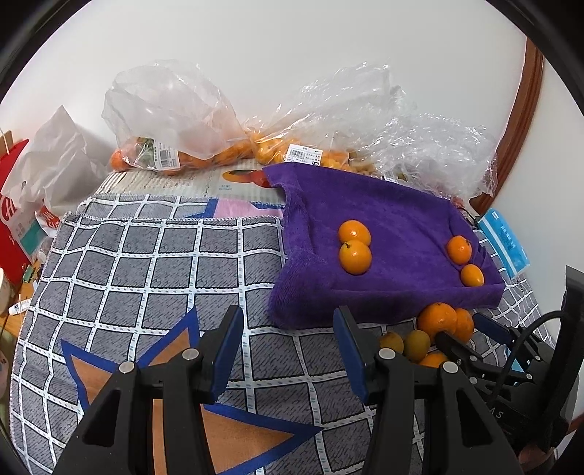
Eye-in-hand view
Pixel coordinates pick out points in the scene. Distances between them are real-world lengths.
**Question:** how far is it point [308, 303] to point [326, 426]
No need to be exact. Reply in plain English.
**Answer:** Around 9 centimetres.

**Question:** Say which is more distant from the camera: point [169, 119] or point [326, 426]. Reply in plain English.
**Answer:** Point [169, 119].

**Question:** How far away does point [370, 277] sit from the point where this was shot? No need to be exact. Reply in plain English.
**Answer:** The depth is 22 centimetres.

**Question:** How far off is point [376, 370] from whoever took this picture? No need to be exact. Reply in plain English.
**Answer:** About 7 centimetres from the camera.

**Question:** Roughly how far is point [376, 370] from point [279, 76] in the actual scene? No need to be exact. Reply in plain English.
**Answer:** Straight line: 43 centimetres.

